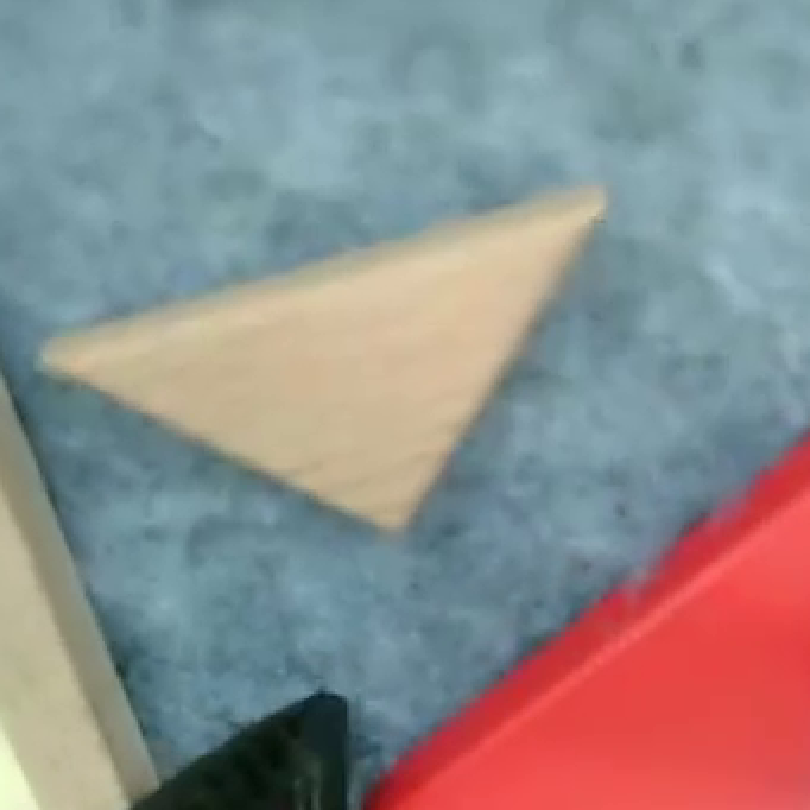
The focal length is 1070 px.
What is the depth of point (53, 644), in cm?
10.0
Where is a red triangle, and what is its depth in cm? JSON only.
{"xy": [694, 718], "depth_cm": 10.4}
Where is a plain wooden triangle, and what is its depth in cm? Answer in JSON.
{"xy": [340, 362], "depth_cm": 8.8}
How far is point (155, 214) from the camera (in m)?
0.092
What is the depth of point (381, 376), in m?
0.088
